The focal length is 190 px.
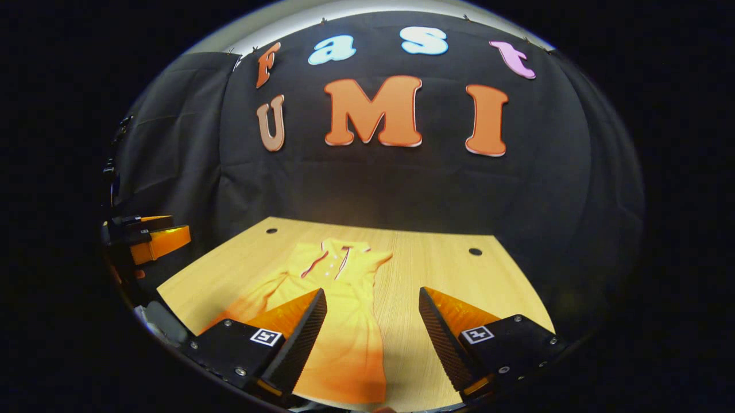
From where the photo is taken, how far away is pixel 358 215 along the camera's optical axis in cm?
74.8

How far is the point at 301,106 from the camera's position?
597 mm

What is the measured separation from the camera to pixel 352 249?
58.0cm

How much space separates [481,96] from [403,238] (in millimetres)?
669

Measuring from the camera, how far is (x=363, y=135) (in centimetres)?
59.2

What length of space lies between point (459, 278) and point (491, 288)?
0.10m

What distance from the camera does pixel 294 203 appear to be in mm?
801

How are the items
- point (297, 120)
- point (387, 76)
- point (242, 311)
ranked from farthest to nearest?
1. point (297, 120)
2. point (387, 76)
3. point (242, 311)

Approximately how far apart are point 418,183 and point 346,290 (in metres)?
0.46

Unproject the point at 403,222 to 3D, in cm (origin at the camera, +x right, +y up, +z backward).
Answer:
(14.0, -4.8, -71.1)

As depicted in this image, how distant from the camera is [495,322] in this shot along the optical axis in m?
0.07

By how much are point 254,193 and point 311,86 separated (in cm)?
65.1

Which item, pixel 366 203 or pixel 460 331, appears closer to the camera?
pixel 460 331

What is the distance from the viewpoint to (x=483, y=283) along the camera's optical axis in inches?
15.30

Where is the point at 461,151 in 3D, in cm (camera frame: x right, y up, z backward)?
(31.3, 22.8, -53.4)

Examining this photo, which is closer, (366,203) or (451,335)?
(451,335)

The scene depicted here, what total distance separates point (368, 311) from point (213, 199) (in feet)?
3.32

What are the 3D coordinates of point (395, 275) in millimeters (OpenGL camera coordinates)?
(74, -195, -464)

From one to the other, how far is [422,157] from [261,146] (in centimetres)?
70.4

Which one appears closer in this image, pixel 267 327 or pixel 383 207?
pixel 267 327

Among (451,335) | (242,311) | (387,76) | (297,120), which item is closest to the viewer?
(451,335)

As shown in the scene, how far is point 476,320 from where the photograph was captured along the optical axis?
7.9cm

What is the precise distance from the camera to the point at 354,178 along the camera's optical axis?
678 millimetres
